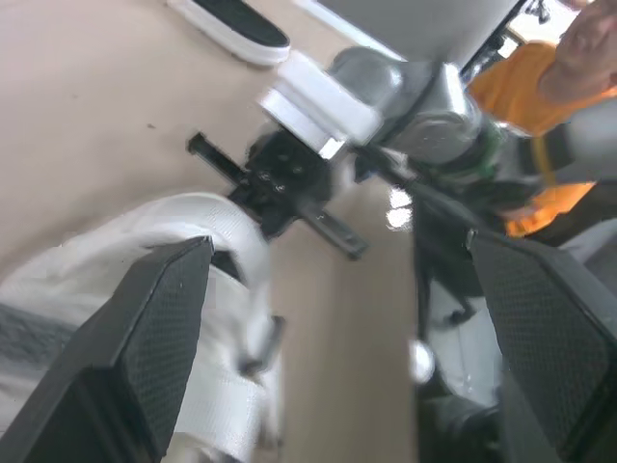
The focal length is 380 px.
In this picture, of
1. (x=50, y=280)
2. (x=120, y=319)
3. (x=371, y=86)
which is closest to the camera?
(x=120, y=319)

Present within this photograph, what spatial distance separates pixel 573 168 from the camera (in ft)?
1.00

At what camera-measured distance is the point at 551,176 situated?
0.32 metres

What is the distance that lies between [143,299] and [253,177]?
0.15 metres

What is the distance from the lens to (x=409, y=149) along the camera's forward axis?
30.2 cm

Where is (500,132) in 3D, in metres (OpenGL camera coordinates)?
(0.162, 0.084, -0.319)

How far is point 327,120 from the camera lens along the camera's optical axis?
16.3 centimetres

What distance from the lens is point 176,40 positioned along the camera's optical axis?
15.64 inches

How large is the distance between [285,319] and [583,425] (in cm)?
19.1

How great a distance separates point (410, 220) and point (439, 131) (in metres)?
0.13

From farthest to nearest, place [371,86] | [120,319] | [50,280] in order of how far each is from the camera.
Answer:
[371,86], [50,280], [120,319]

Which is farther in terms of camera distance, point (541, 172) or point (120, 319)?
point (541, 172)

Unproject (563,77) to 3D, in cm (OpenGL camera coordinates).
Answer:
(60.0, 36.3, -88.3)

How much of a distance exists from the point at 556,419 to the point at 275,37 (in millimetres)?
452

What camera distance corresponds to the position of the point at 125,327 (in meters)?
0.06

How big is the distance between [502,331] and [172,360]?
7.3cm

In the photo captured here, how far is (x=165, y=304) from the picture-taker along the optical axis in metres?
0.07

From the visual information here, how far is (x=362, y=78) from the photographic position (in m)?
0.24

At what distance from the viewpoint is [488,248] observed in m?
0.10

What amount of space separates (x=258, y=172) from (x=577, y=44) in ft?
3.14

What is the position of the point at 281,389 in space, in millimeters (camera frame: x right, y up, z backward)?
(-16, -88, -209)

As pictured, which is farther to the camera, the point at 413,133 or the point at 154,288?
the point at 413,133

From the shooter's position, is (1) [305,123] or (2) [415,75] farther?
(2) [415,75]
